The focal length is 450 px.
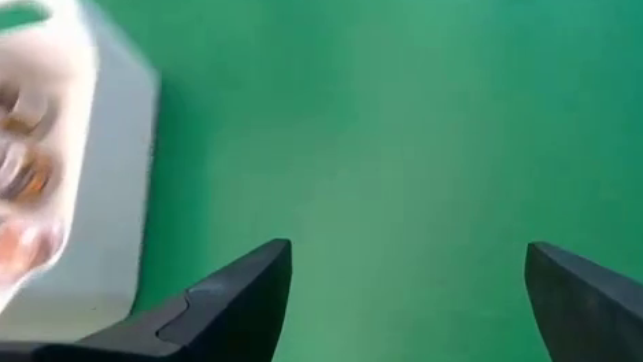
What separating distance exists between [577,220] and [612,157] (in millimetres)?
36

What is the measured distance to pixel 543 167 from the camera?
0.694ft

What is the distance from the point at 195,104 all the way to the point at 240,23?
63 millimetres

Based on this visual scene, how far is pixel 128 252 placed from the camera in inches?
9.79

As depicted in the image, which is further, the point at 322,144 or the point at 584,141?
the point at 322,144

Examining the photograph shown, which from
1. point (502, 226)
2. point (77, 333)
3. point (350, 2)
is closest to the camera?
point (502, 226)

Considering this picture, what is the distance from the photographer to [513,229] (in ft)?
0.679

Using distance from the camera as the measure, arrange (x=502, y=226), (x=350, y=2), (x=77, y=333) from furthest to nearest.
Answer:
1. (x=350, y=2)
2. (x=77, y=333)
3. (x=502, y=226)

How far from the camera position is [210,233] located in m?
0.260

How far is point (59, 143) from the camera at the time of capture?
31.4cm

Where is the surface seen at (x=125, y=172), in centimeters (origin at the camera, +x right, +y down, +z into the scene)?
(-10.8, -0.5, 25.7)

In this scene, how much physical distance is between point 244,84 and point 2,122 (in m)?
0.154

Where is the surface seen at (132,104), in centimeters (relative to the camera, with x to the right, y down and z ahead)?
(-11.1, -4.5, 27.5)

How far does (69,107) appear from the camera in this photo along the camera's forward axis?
323mm

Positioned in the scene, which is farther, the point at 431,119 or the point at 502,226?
the point at 431,119

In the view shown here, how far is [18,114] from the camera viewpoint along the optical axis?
0.302m

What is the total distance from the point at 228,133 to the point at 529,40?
183 mm

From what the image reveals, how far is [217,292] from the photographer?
0.078 metres

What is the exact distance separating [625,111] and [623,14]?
0.058 m

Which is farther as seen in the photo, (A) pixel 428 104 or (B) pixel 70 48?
(B) pixel 70 48

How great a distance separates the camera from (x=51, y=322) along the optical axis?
0.697 feet

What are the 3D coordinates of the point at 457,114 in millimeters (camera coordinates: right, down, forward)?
(74, -36, 235)

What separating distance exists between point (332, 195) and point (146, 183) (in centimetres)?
11.6
